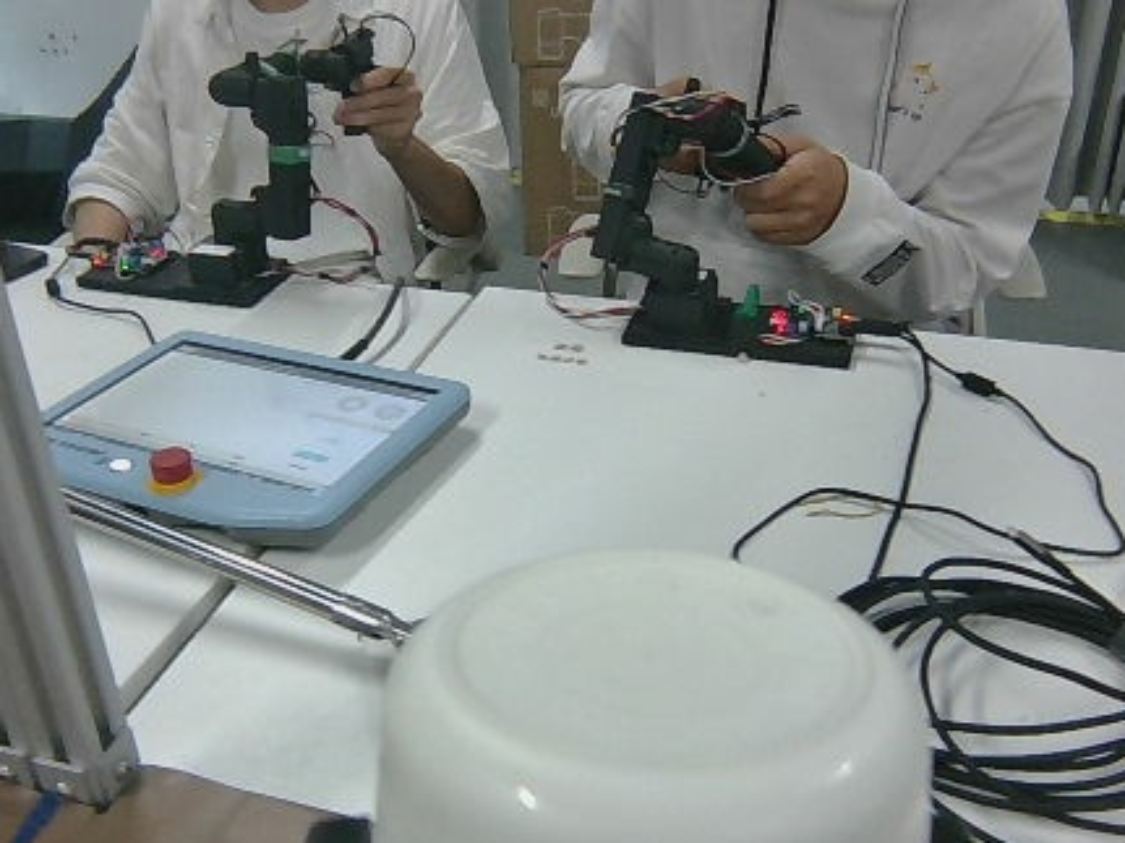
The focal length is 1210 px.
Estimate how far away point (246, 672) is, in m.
0.725
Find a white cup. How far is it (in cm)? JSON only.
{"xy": [651, 802], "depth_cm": 10.6}
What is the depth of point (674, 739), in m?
0.113
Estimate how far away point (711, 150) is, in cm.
111.4
